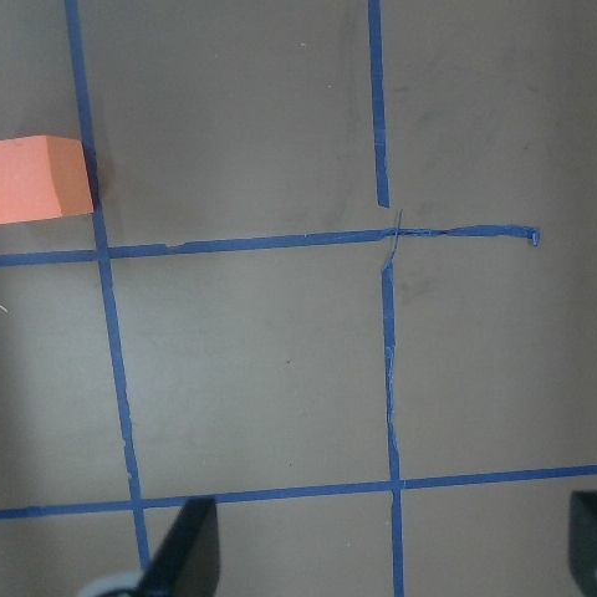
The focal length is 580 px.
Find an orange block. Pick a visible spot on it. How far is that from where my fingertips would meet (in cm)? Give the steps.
Where the fingertips would meet: at (390, 508), depth ≈ 16.0 cm
Orange block: at (30, 179), depth ≈ 42.1 cm
Ahead = object depth − fingertip depth = 42.1 − 16.0 = 26.1 cm
Right of the fingertips ≈ -24.3 cm
Down from the fingertips ≈ -14.6 cm
Distance = √(ahead² + right² + down²) = √(26.1² + (-24.3)² + (-14.6)²) = 38.5 cm
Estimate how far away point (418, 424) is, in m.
0.531
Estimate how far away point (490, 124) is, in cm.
48.2
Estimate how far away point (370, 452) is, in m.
0.535
